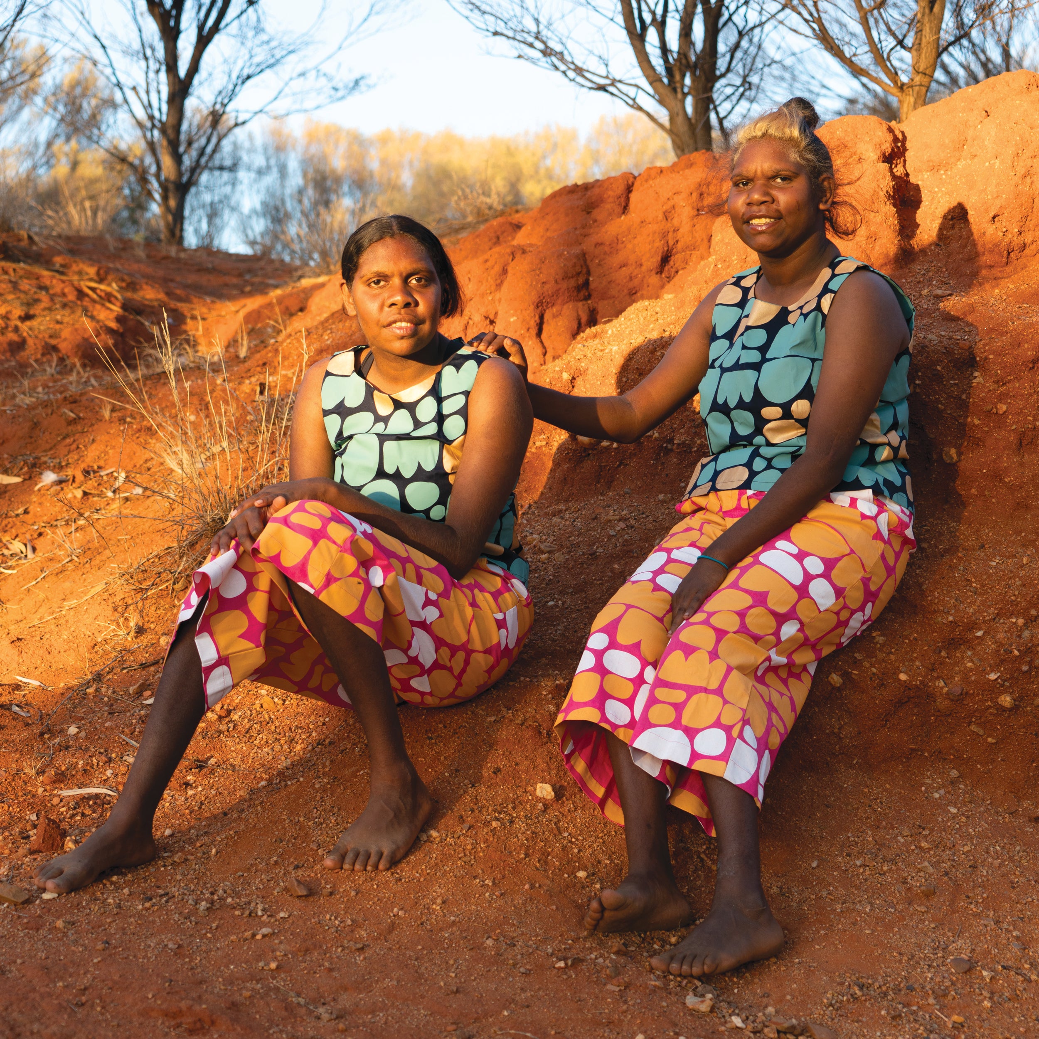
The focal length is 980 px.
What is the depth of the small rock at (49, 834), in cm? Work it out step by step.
Edge pixels: (46, 815), (46, 852)
True size ≈ 8.4 cm
Size in the image = 852 - 815 = 37 px
Depth = focal length * true size / size in the image = 980 * 8.4 / 37 = 222.5 cm
